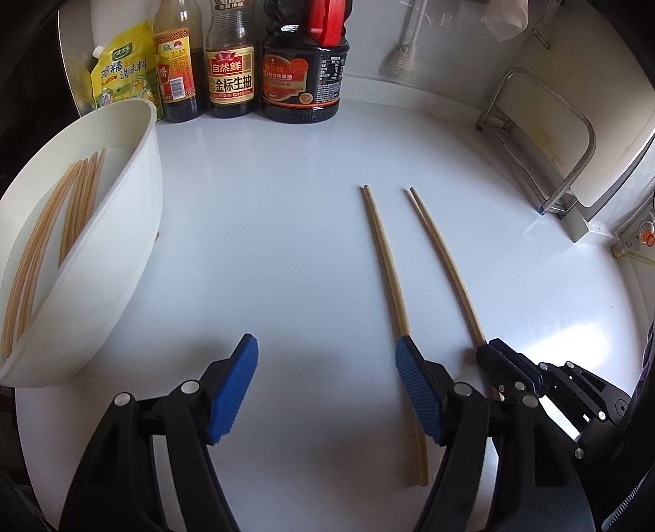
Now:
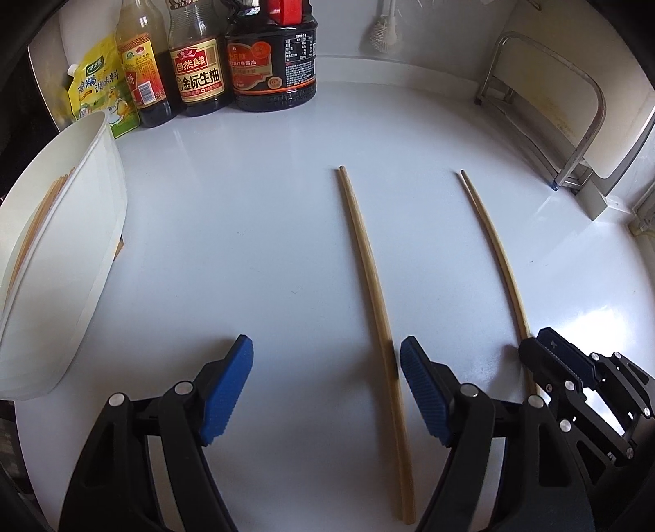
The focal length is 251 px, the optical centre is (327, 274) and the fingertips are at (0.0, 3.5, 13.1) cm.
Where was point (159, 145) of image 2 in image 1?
[184, 141]
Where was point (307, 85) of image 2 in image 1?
[333, 104]
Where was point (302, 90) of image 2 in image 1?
[328, 108]
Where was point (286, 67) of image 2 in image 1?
[318, 86]
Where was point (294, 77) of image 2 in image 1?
[323, 95]
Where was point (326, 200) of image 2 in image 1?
[351, 214]
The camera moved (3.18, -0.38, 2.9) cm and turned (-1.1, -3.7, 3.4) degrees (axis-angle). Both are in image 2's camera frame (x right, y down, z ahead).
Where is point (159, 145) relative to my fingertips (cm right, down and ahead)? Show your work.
Same point in image 1: (184, 141)
Lens distortion: too large to triangulate
Estimated depth ~ 20.7 cm
Right of the camera ~ -18.7 cm
Down from the camera ~ -14.5 cm
From the fingertips = (right, down, depth) - fingertips = (-18.7, -14.5, 20.7) - (0.0, 3.5, 13.1) = (-18.7, -18.0, 7.6) cm
Between the fingers? no
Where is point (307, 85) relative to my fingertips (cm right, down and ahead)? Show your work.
Same point in image 1: (333, 104)
Lens distortion: too large to triangulate
Estimated depth ~ 21.8 cm
Right of the camera ~ -2.1 cm
Down from the camera ~ -20.7 cm
From the fingertips = (right, down, depth) - fingertips = (-2.1, -20.7, 21.8) - (0.0, 3.5, 13.1) = (-2.1, -24.2, 8.7) cm
Between the fingers? no
